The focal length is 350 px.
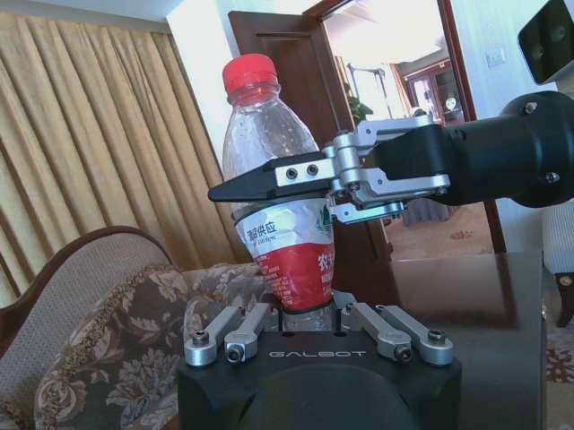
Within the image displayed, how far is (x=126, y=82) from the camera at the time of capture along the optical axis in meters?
2.480

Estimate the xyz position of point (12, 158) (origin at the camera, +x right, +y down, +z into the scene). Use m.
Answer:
(-1.490, -0.334, 1.884)

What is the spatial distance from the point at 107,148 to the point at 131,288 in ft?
4.118

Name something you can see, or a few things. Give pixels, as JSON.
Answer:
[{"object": "bottle", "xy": [279, 216]}]

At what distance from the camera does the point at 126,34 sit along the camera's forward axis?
2.544m

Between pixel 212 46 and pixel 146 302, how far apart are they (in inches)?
63.53

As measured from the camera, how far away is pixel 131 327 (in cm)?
138.2

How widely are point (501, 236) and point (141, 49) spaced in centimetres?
283.0

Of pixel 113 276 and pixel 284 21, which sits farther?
pixel 284 21

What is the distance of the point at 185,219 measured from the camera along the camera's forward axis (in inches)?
105.60

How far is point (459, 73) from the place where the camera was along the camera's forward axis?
7.092ft

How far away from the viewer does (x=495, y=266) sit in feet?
2.230

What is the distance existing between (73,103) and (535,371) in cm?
256.8

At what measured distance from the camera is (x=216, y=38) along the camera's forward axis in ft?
7.060

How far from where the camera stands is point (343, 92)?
8.226ft

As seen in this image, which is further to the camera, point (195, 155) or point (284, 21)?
point (195, 155)

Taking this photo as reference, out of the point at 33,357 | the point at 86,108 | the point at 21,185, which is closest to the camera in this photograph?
the point at 33,357

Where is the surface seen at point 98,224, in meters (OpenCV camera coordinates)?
(-1.176, 0.028, 2.166)
